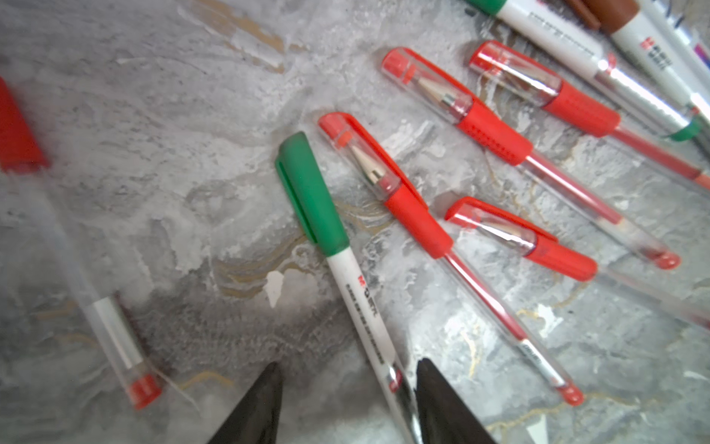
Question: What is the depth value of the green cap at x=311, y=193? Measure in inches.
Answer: Looks like 3.5 in.

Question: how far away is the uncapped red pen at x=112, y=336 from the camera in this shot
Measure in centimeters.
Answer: Roughly 8.7 cm from the viewpoint.

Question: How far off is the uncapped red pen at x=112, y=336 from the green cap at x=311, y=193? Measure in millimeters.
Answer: They're about 86 mm apart.

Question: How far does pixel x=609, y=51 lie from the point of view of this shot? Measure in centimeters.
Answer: Pixel x=609, y=51 sits about 10.6 cm away.

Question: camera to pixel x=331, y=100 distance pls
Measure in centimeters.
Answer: 10.1 cm.

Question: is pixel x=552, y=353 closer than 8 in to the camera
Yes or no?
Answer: yes

